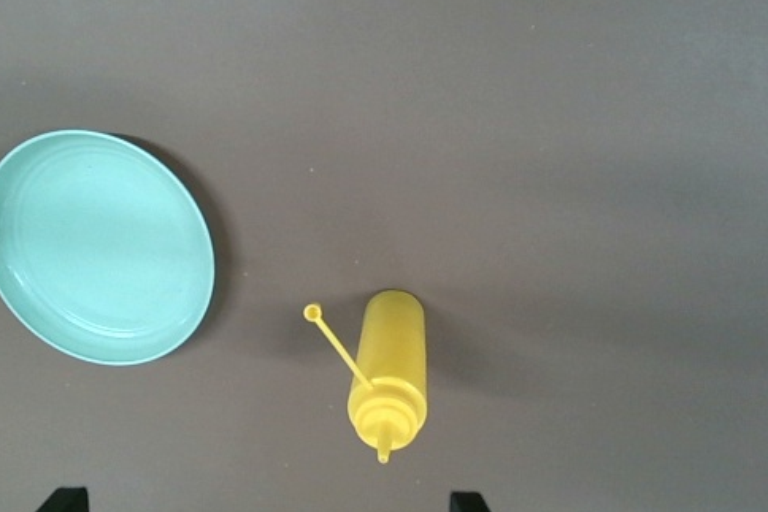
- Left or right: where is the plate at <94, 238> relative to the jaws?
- left
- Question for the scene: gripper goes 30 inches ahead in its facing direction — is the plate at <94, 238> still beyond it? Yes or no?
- no
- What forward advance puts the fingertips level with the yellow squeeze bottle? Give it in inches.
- approx. 7.5 inches
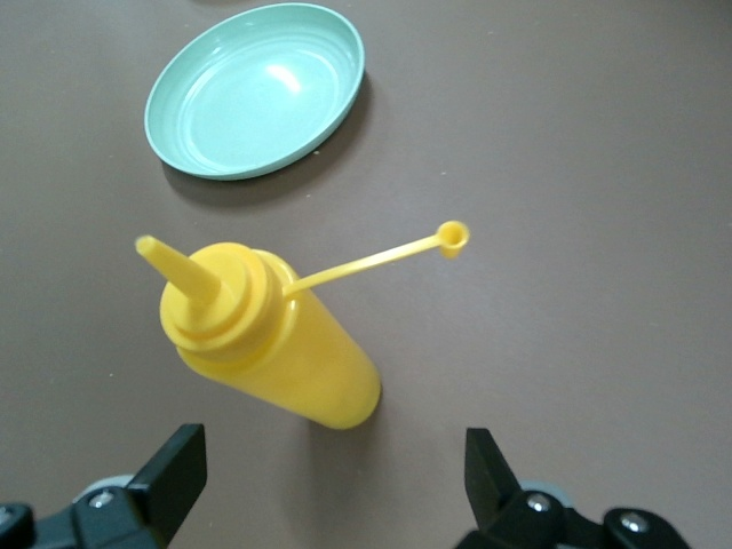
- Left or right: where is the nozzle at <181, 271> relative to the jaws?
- left
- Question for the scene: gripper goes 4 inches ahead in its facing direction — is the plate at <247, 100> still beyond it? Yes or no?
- yes
